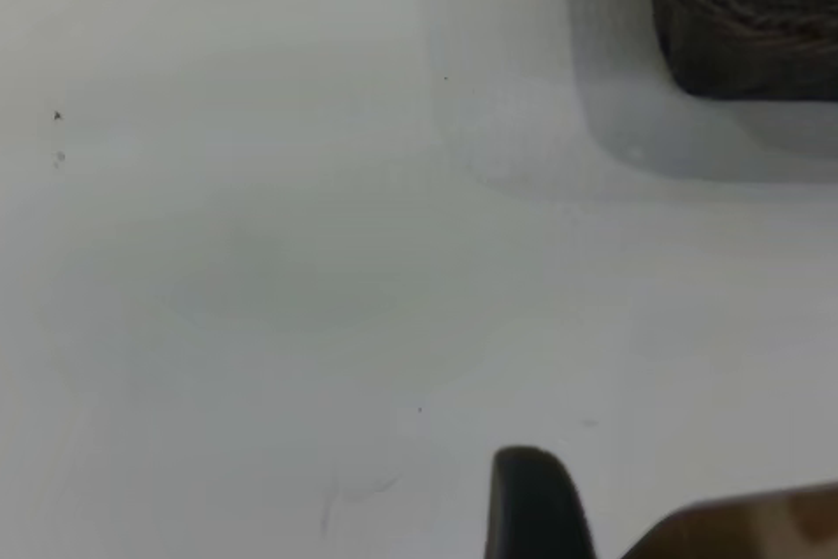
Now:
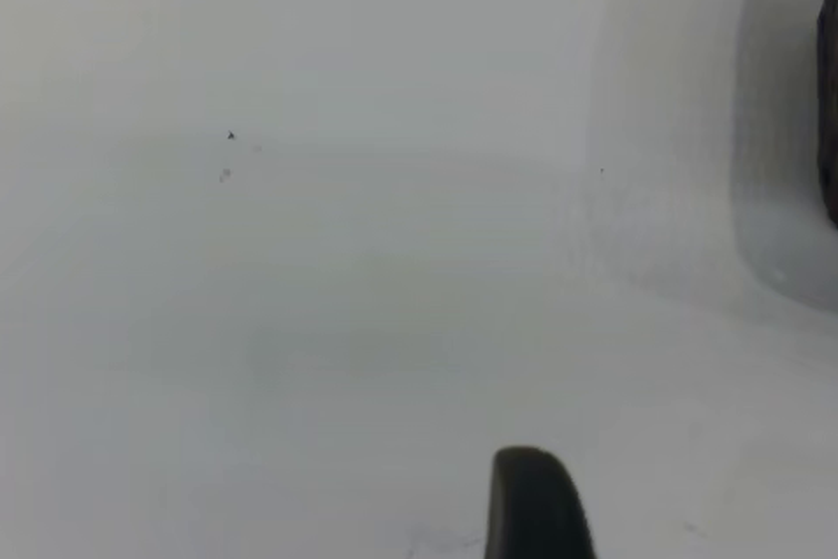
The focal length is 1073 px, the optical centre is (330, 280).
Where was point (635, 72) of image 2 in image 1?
out of view
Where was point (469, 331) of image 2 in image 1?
[344, 271]
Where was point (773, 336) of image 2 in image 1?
[640, 214]
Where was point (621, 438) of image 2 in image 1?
[511, 348]
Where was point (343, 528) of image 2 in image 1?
[255, 500]
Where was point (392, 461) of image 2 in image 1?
[292, 421]
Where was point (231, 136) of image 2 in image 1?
[57, 116]
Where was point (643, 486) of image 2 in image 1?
[541, 390]
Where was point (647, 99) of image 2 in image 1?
out of view
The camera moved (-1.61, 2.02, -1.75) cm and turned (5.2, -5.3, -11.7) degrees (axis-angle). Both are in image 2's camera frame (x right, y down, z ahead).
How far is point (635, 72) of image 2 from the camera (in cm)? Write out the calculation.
In image 1: out of view, so can't triangulate
Depth by eye: about 52.9 cm
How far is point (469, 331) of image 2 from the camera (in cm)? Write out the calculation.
In image 1: (344, 271)
Lens distortion: small
Corrected for the turn = (344, 271) rotated by (-5.2, 5.3, 11.7) degrees = (435, 381)
Parallax in y = 381 - 331 = 50 px
Pixels from centre = 381 - 280 = 101 px
Depth = (focal length * move down - pixels from centre * move ahead) / parallax = (1073 * 2.02 - 101 * (-1.75)) / 50 = (2167.46 - (-176.75)) / 50 = 2344.21 / 50 = 46.9 cm
